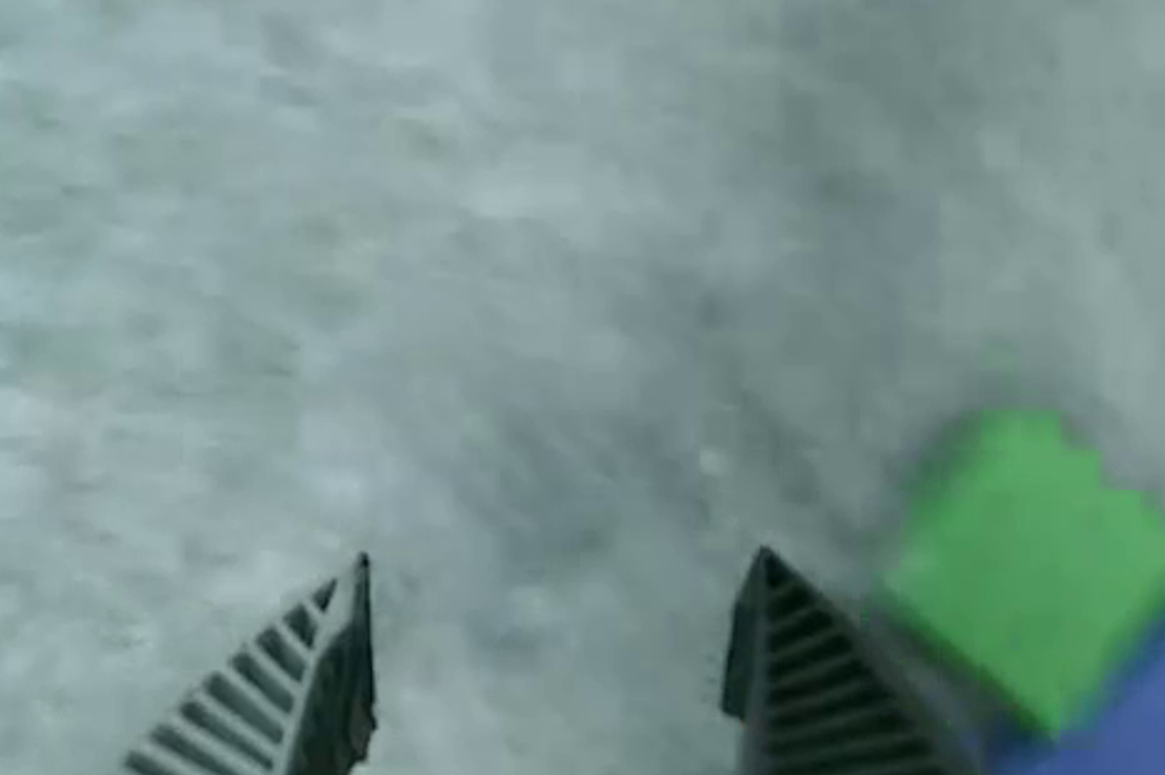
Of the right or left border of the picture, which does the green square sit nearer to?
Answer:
Right.
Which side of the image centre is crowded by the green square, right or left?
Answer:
Right.
